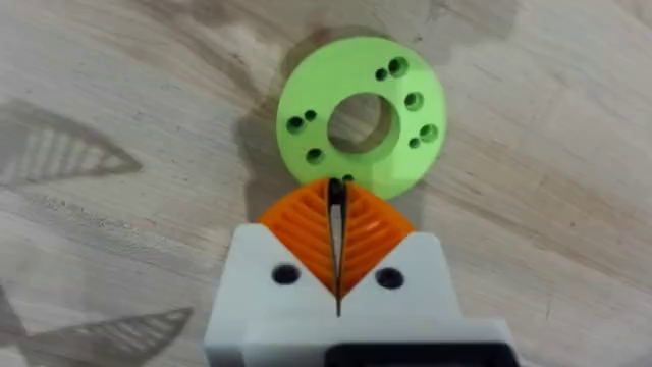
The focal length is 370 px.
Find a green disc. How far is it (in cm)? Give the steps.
Location: (361, 64)
Edges: (281, 98), (444, 130)
Size in pixels = √((444 − 281)² + (130 − 98)²) = 166 px
Real size ≈ 8.6 cm
Distance from the camera = focal length × real size ÷ size in pixels = 370 × 8.6 ÷ 166 = 19.2 cm
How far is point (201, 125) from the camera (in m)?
0.200
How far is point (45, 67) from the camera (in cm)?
18.2
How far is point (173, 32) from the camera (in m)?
0.182
